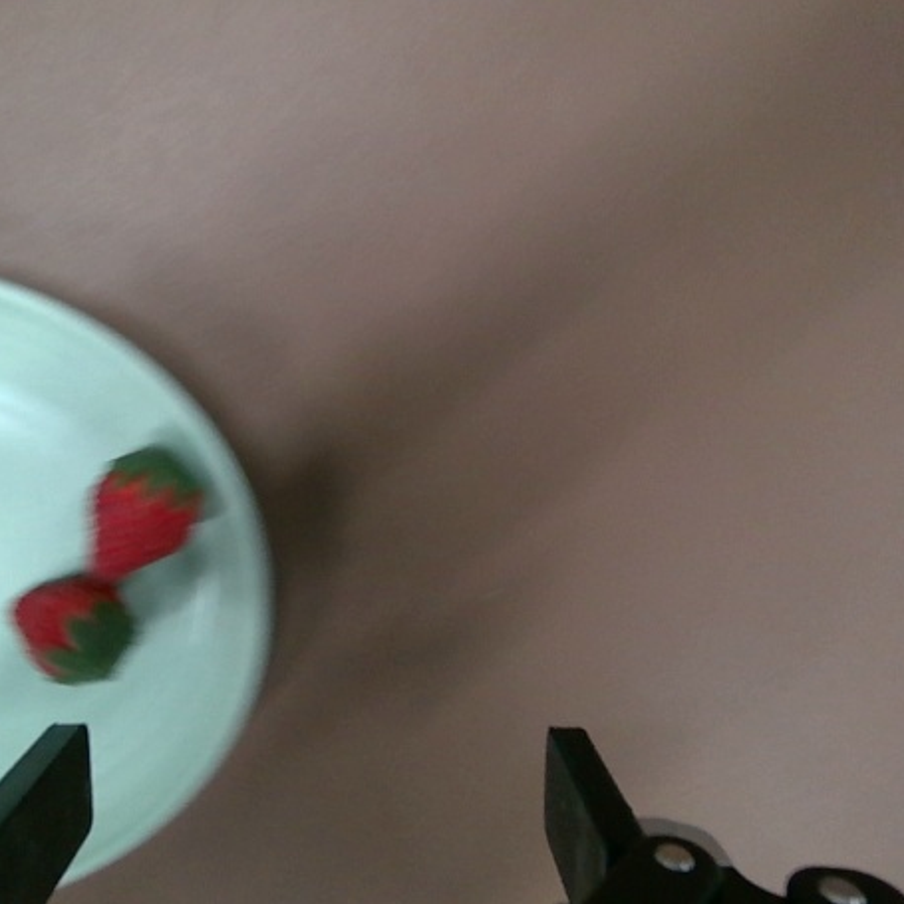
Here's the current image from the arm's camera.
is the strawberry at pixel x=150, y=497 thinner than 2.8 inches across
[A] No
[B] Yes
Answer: [B] Yes
